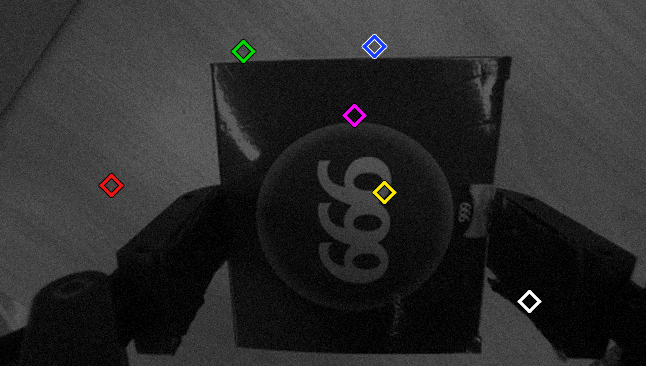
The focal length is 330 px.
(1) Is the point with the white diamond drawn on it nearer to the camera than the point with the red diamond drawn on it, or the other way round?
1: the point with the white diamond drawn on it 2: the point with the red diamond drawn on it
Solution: 1: the point with the white diamond drawn on it
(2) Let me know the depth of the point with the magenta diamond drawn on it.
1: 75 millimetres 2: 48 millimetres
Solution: 1: 75 millimetres
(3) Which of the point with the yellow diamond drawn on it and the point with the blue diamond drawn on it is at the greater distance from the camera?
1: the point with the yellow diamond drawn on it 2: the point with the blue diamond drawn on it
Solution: 2: the point with the blue diamond drawn on it
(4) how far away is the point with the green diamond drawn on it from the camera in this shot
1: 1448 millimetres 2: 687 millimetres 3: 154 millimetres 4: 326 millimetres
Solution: 3: 154 millimetres
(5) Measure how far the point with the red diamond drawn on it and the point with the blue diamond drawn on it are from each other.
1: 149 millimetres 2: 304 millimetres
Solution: 1: 149 millimetres
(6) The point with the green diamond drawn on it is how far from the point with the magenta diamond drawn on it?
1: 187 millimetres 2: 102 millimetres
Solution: 2: 102 millimetres
